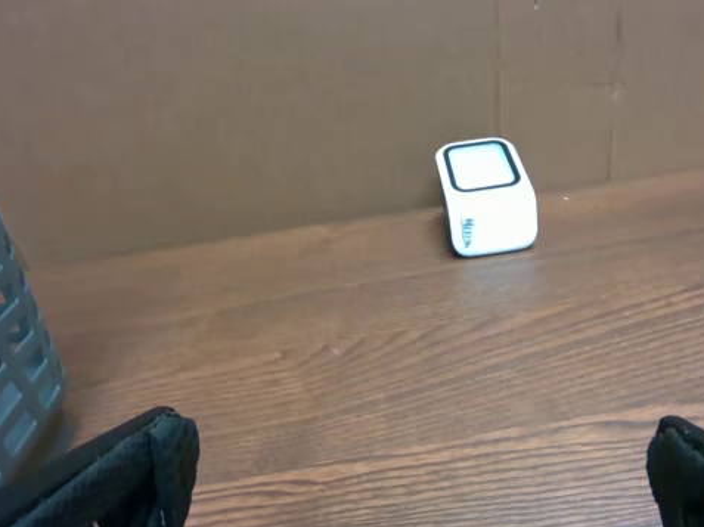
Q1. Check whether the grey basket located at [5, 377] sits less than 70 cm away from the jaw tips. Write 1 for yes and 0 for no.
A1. 1

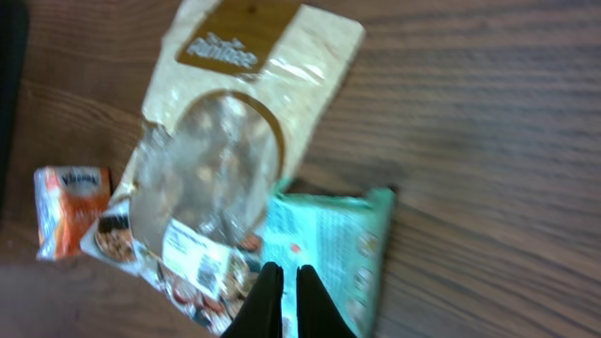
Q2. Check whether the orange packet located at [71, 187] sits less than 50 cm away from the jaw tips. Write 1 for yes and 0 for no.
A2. 1

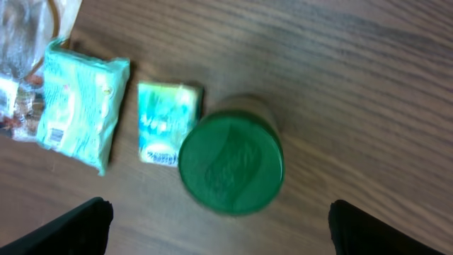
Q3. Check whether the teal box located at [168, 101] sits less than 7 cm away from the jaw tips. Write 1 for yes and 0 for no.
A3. 0

